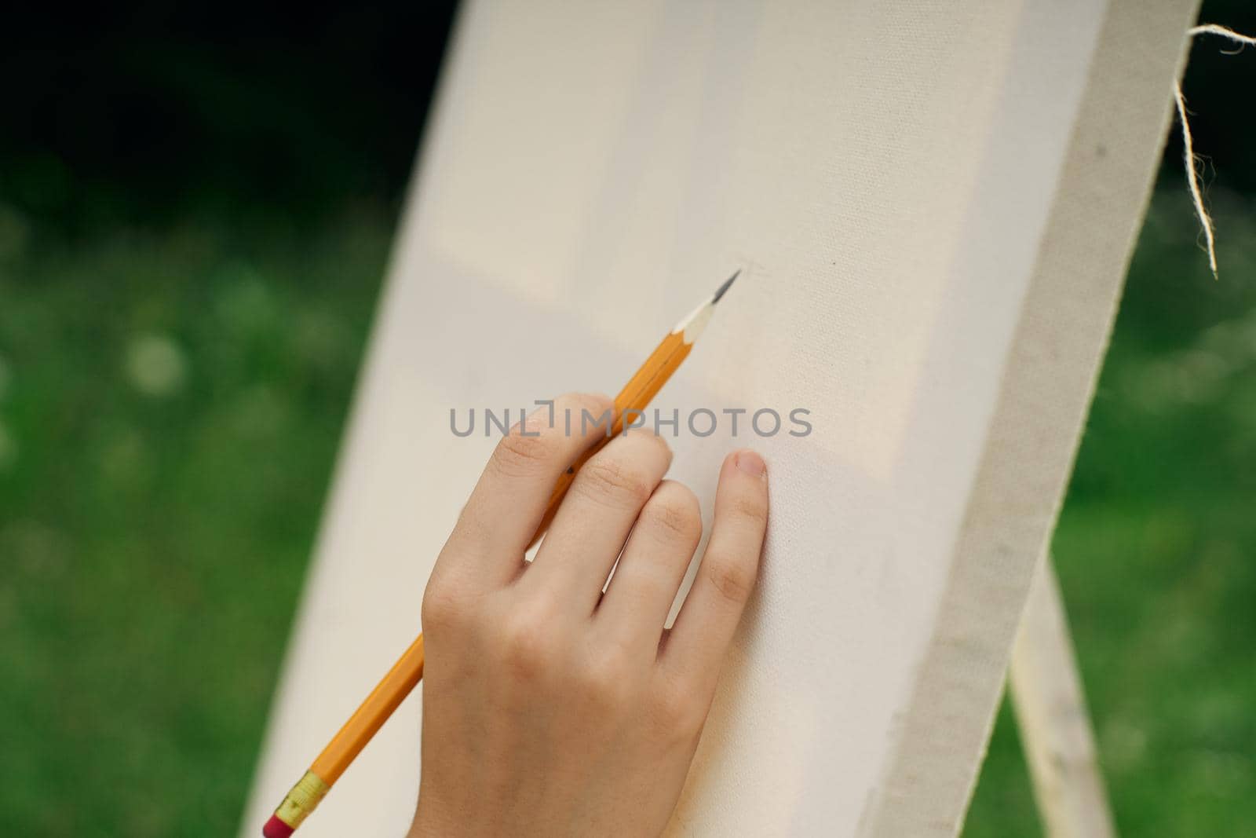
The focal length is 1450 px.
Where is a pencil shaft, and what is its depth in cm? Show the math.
Location: (370, 714)
Edge pixels: (320, 778), (422, 636)
Size in pixels = √((422 − 320)² + (778 − 636)²) = 175 px
True size ≈ 4.3 cm
Distance from the camera = focal length × true size / size in pixels = 1450 × 4.3 / 175 = 35.6 cm
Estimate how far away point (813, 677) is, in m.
0.30
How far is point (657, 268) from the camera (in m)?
0.40
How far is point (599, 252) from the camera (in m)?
0.43
